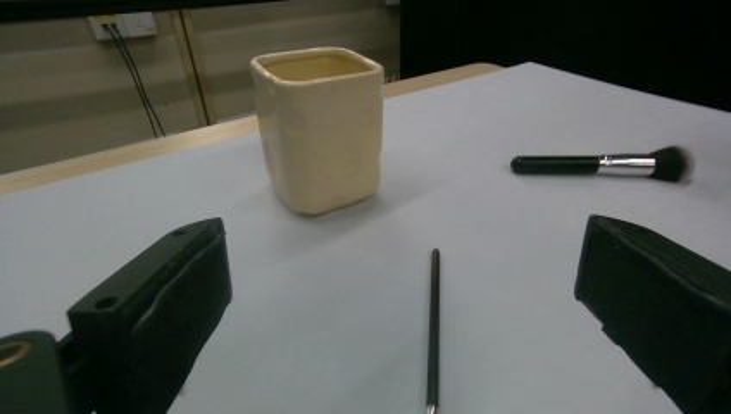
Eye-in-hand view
[request] Find the true width of the cup. (Unit: mm) Answer in JSON.
[reply] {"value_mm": 92}
[request] How much does the cup measure along its longest side? (Unit: mm) Answer in JSON.
[reply] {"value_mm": 130}
